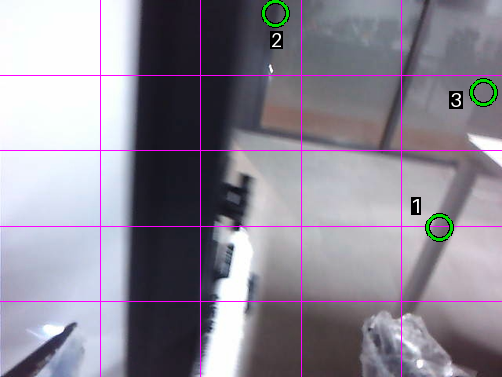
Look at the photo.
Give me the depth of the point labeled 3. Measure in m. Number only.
2.41
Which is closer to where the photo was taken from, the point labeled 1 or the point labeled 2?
point labeled 1
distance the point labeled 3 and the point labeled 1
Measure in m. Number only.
1.96
